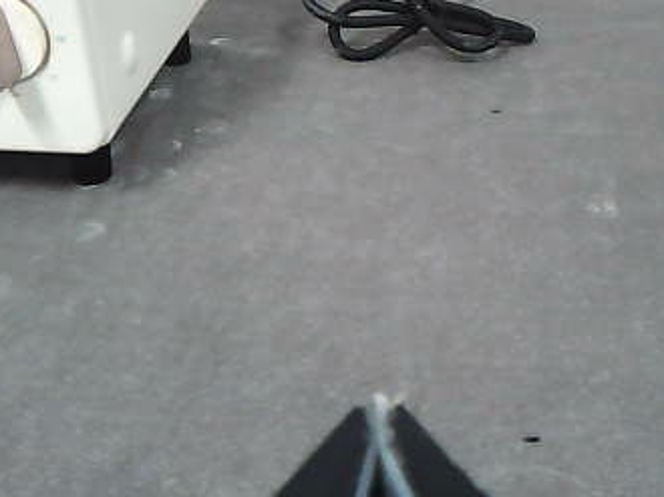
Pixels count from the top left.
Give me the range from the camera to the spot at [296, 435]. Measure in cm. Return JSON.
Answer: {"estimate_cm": 28.9}
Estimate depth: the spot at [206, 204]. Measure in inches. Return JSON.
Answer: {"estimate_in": 16.1}
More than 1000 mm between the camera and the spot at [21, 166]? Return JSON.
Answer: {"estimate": false}
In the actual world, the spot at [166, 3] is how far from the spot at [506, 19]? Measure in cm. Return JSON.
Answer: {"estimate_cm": 22.1}
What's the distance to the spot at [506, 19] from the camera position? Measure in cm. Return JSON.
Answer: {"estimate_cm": 56.9}
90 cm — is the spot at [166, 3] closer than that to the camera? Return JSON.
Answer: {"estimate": true}
